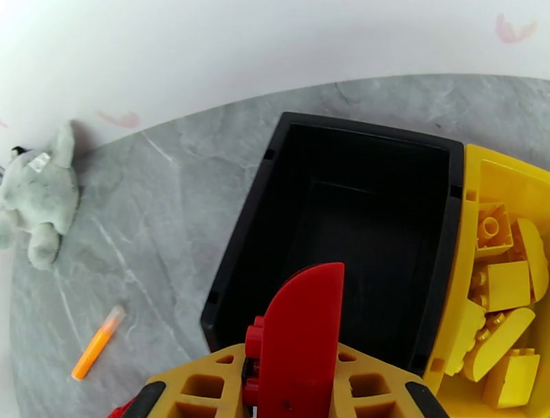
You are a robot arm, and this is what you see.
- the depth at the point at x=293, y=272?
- 220 millimetres
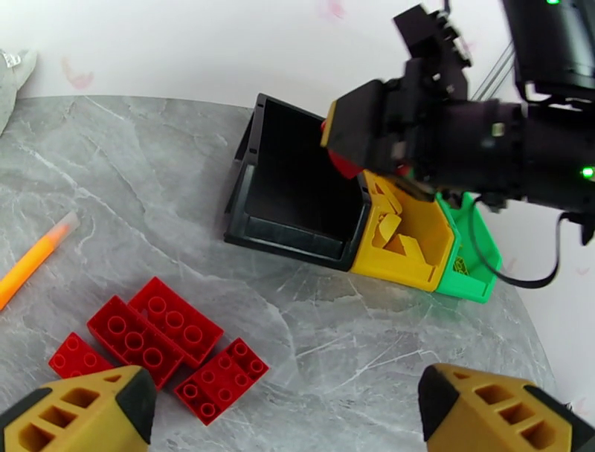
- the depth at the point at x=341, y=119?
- 191 millimetres
